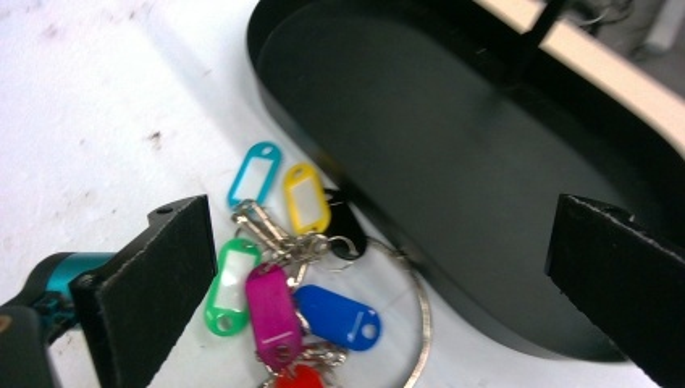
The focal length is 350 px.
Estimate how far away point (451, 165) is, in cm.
21.6
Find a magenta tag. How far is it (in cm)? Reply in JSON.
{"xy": [267, 291], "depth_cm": 16.7}
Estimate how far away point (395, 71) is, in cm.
24.6
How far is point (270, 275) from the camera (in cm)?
17.1
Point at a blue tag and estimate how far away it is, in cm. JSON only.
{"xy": [343, 320], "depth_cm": 17.0}
